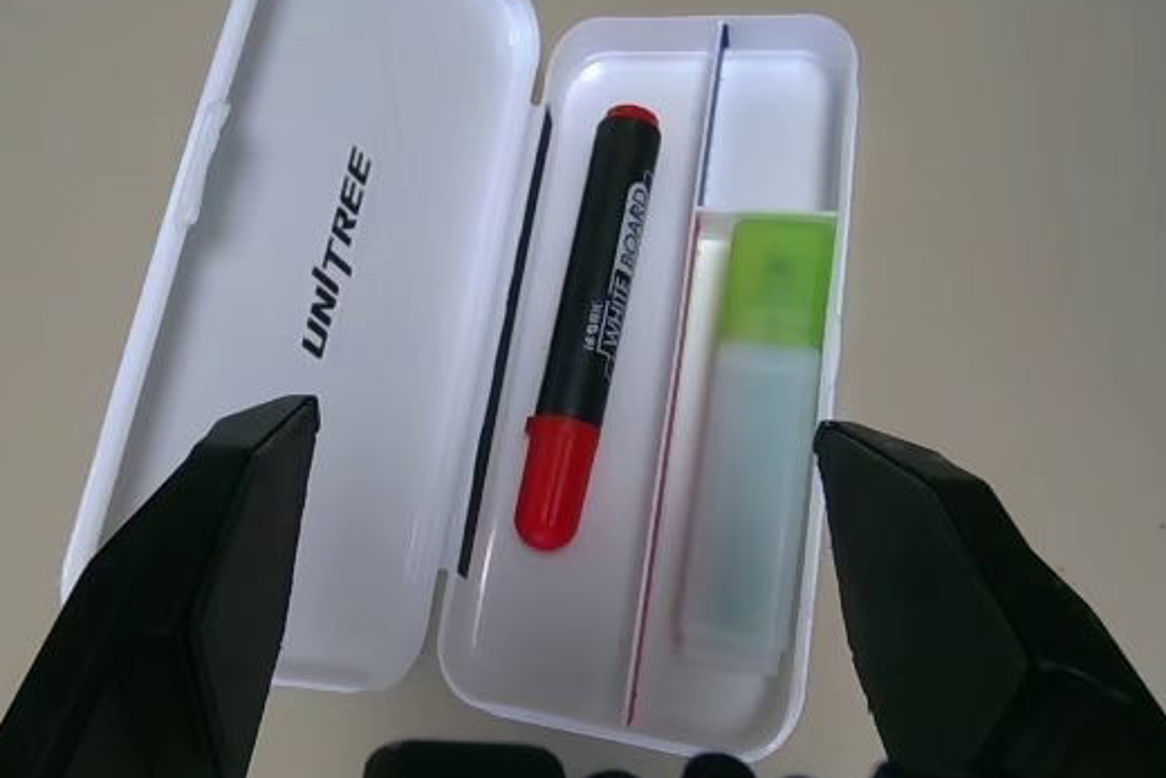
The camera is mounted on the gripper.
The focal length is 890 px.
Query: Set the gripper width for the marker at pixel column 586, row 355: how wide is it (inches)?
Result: The marker at pixel column 586, row 355 has a width of 0.7 in.
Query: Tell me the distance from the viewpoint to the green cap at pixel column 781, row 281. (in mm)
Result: In camera coordinates, the green cap at pixel column 781, row 281 has a depth of 226 mm.
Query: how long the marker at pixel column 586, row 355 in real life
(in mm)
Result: In the real world, the longest dimension of the marker at pixel column 586, row 355 is about 126 mm.
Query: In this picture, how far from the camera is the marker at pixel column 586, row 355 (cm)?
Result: Along the camera's viewing axis, the marker at pixel column 586, row 355 is 23.0 cm out.
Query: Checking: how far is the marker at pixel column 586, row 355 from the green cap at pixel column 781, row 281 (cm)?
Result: Taking depth into account, the marker at pixel column 586, row 355 and the green cap at pixel column 781, row 281 are 5.3 cm apart.
